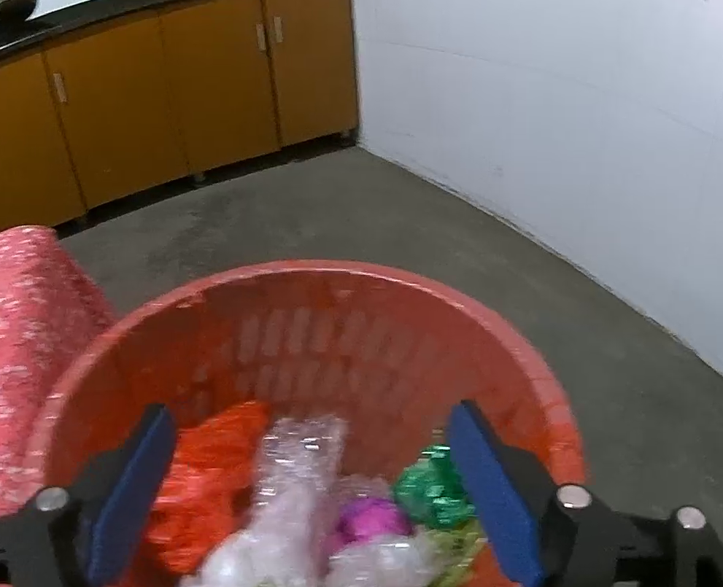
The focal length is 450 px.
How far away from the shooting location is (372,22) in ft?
4.835

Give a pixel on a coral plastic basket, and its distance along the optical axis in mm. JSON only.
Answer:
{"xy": [389, 294], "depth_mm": 299}

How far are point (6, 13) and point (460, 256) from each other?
178.4 centimetres

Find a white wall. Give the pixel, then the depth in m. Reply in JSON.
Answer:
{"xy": [608, 111], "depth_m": 0.875}

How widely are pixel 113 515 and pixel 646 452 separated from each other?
2.949 feet

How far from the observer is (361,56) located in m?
1.626

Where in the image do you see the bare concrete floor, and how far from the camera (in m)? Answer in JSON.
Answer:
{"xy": [389, 214], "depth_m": 1.417}

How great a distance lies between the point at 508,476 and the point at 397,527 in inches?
8.20

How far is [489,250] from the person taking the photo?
4.049ft

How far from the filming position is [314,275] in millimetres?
306

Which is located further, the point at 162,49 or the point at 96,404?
the point at 162,49

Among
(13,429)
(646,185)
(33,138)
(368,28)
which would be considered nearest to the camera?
(13,429)

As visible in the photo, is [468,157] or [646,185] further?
[468,157]

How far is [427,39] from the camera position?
1.282 m

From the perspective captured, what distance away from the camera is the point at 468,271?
45.57 inches

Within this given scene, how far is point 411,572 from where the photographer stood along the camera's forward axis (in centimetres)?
20.0

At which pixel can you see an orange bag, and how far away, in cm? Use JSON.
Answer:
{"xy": [213, 476], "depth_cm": 25.1}

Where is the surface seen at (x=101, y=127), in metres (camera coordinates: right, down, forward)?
(-0.879, -0.581, 1.281)

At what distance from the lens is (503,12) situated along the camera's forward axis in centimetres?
99.0

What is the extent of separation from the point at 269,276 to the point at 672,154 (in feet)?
3.053

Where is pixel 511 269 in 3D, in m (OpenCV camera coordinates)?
(0.403, -0.064, 1.162)
